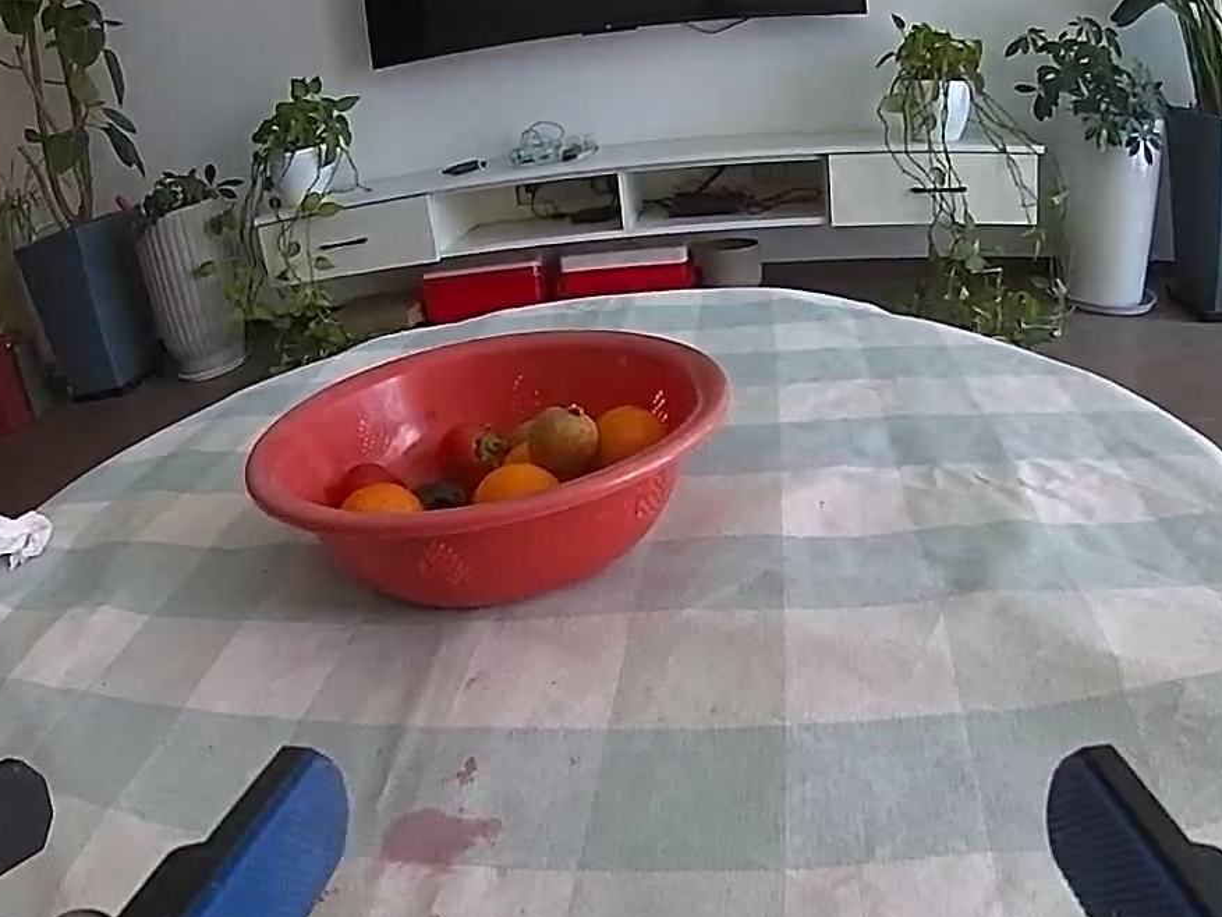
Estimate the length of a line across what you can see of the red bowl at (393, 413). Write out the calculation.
Actual size ≈ 15.8 cm
Edges: (276, 518), (724, 418)
Apparent size = √((724 − 276)² + (518 − 418)²) = 459 px
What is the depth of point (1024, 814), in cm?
20.5
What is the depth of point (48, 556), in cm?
36.5
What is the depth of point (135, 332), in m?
2.20
